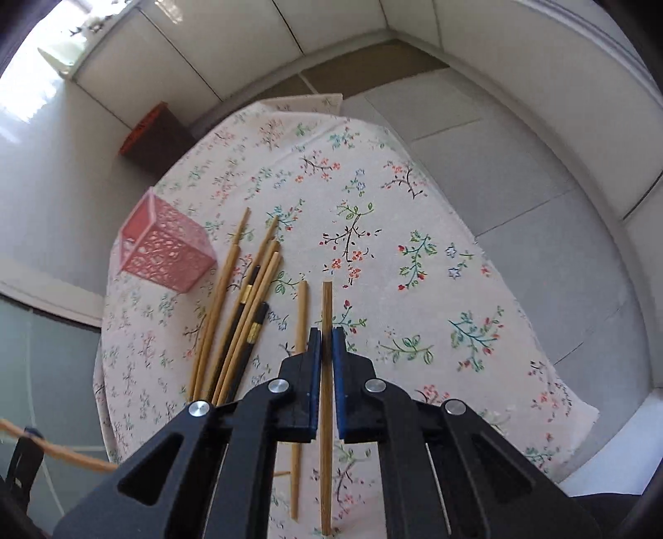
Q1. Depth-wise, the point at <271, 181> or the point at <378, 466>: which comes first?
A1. the point at <378, 466>

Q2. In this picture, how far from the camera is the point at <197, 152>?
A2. 0.383m

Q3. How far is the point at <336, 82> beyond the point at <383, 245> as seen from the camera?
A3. 0.544m

